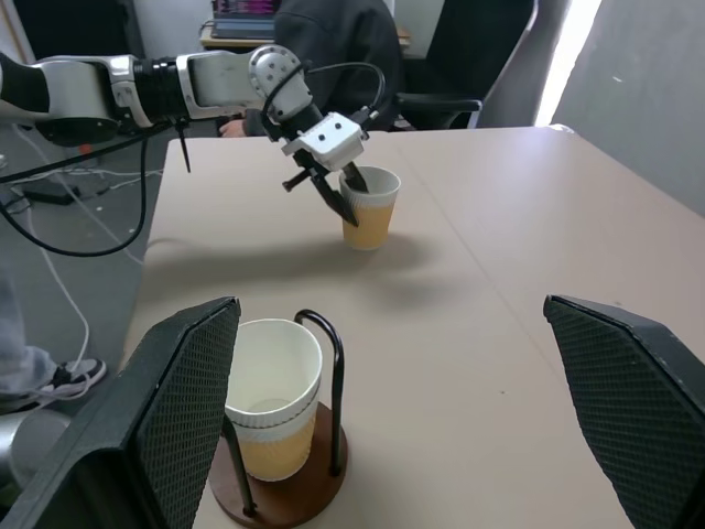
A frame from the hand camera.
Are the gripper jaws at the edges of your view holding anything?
No, they're open and empty
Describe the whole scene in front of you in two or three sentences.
A pale table holds two white and orange-yellow cups, the nearer one sitting in a holder with a round brown base and black curved bars. Another robot arm reaches in from the left with its gripper at the farther cup. Behind the table are a person in dark clothing, a black chair and a laptop, with cables on the grey floor to the left.
Would pixel <134, 81> be farther from the viewpoint than pixel <250, 463>? Return a boolean.
true
Tell which is farther away: pixel <263, 389> or the paper cup at <373, 213>.
the paper cup at <373, 213>
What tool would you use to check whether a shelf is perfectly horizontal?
A spirit level
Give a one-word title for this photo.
Robotics
